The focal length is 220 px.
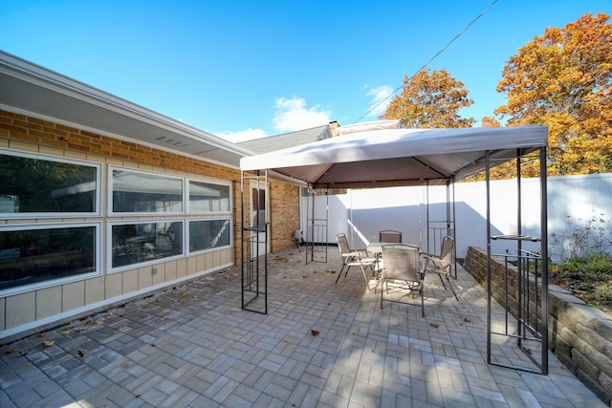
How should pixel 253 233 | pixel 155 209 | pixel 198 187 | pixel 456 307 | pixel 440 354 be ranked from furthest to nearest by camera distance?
pixel 253 233 → pixel 198 187 → pixel 155 209 → pixel 456 307 → pixel 440 354

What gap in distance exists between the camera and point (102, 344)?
249cm

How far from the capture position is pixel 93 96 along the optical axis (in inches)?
94.4

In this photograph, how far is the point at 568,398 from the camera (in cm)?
170

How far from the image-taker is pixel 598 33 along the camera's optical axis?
846cm

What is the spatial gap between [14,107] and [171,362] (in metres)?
3.38

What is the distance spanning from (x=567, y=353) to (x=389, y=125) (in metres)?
3.55

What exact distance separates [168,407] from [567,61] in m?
15.7

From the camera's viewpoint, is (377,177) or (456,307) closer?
(456,307)

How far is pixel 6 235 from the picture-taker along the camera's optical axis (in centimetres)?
258

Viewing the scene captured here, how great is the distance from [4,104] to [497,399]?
5.58 metres

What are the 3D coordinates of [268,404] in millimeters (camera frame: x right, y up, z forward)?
(-289, -1537, 1699)

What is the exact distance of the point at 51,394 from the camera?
1.82m

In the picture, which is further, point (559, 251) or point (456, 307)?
point (559, 251)

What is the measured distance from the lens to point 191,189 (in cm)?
477

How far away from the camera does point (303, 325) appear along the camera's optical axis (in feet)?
9.41

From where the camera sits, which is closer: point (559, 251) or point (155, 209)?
point (155, 209)

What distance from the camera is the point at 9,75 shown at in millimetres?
1948

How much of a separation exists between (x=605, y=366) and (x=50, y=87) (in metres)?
5.31

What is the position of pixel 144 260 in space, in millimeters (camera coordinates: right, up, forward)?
(-2827, -990, 3895)

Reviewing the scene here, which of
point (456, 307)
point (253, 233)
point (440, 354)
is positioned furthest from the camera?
point (253, 233)

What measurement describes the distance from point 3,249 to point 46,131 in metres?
1.48

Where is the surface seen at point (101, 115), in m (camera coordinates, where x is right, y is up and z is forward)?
(-2.55, 1.11, 2.77)
